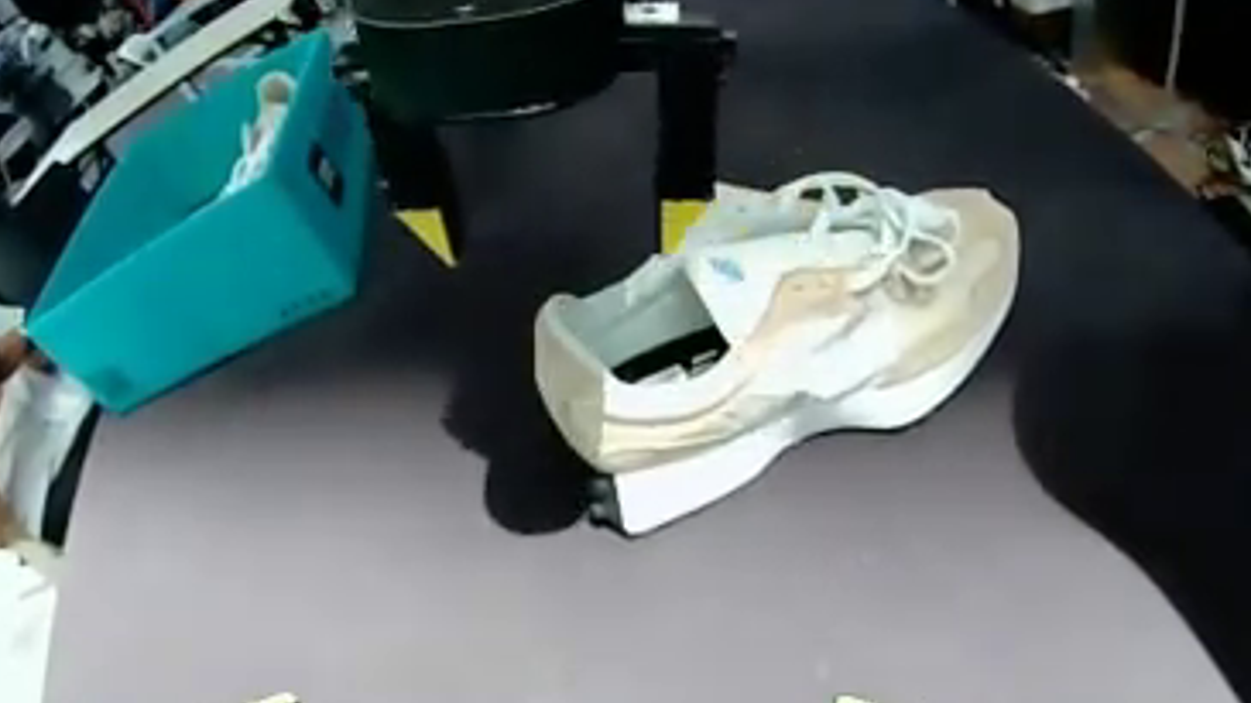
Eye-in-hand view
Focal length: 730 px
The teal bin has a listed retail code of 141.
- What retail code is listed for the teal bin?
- Code 141
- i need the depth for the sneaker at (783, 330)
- 300 mm
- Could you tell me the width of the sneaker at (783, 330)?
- 137 mm
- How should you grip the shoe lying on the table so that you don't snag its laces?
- Grip it by the heel collar, keeping your fingers clear of the loose laces.
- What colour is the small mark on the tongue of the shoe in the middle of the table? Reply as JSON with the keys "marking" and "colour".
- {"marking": "small logo", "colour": "blue"}
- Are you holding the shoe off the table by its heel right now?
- No, the heel isn't between your fingers, and the shoe is resting on the table.
